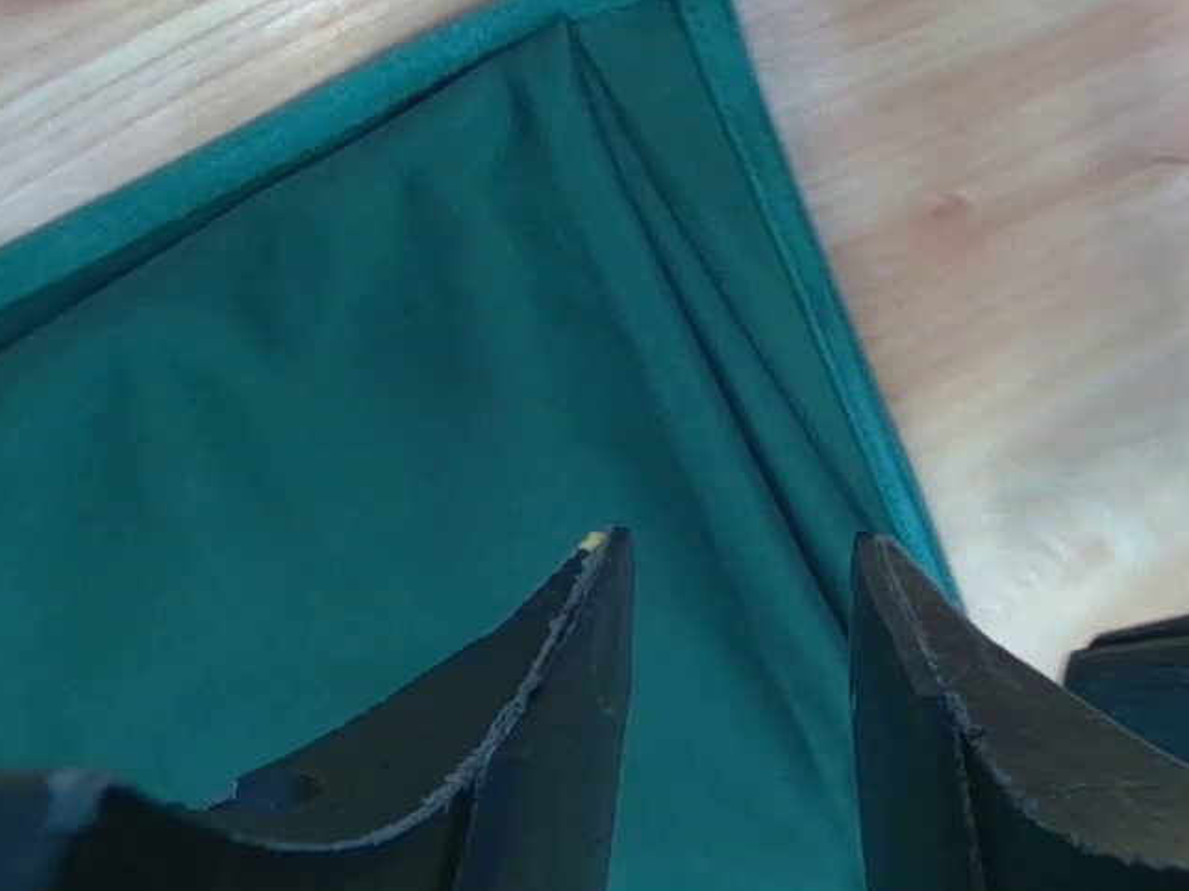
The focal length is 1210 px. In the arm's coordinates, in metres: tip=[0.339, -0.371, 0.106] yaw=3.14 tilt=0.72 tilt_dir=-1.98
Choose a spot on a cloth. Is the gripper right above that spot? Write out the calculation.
Cloth: at (91, 521)
Going straight down, the gripper lands at: (596, 411)
Error right in the image: about -0.088 m
Error up in the image: about -0.014 m
Image right, in the arm's axes = (cos(yaw), sin(yaw)) = (cos(3.14), sin(3.14)) = (-1.000, 0.002)
Image up, in the arm's axes = (-sin(yaw), cos(yaw)) = (-0.002, -1.000)
Move = error right * image right + error up * image up = -0.088 * (-1.000, 0.002) + (-0.014) * (-0.002, -1.000) = (0.088, 0.014) m
Goal = tip + move = (0.339, -0.371) + (0.088, 0.014) = (0.427, -0.357) m
Length of the move = sqrt(0.088^2 + 0.014^2) = 0.089 m
Lined up (within 0.02 m)? 0.089 >= 0.02, so no
